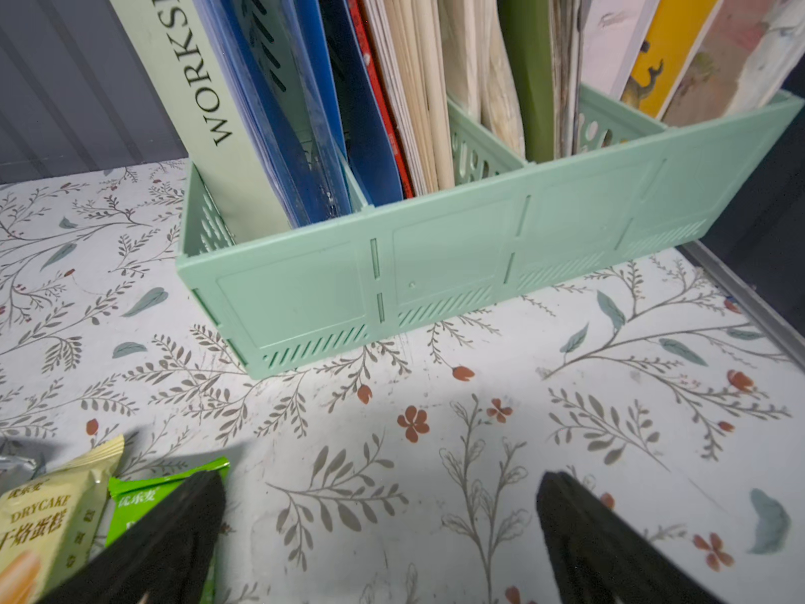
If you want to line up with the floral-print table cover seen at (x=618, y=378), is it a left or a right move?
Right
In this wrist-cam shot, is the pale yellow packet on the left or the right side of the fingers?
Left
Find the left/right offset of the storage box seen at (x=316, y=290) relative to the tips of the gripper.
Left by 3.6 centimeters
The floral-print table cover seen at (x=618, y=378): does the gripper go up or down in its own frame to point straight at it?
Down
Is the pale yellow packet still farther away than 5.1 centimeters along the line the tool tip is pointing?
Nope
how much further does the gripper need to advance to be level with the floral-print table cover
9.0 centimeters
